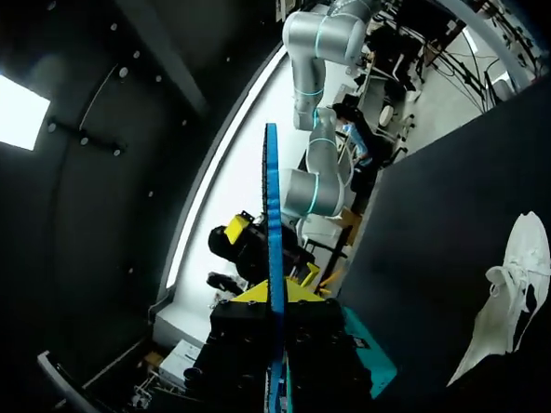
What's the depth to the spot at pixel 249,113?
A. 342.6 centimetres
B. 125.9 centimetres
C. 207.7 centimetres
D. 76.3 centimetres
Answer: A. 342.6 centimetres
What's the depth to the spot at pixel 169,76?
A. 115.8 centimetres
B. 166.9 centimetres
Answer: B. 166.9 centimetres
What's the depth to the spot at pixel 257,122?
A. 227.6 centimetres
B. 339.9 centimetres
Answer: B. 339.9 centimetres
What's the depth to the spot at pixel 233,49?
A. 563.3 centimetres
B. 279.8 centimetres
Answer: B. 279.8 centimetres
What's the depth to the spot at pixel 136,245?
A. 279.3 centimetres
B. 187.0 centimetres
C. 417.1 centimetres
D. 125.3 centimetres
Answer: A. 279.3 centimetres
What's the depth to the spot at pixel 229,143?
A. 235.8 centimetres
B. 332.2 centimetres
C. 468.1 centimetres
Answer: B. 332.2 centimetres
